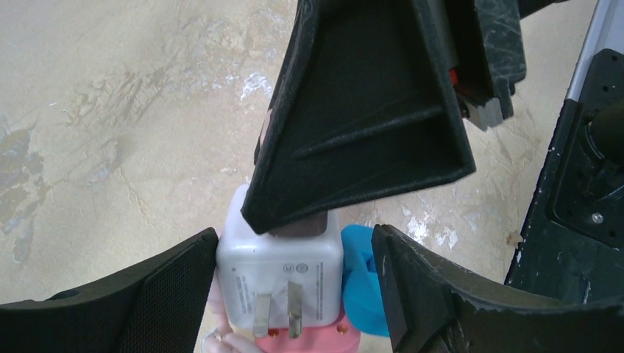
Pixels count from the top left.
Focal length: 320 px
Input: For alignment with the pink plug at (332, 338), would you move the gripper left or right? Reply in plain English.
Output: Right!
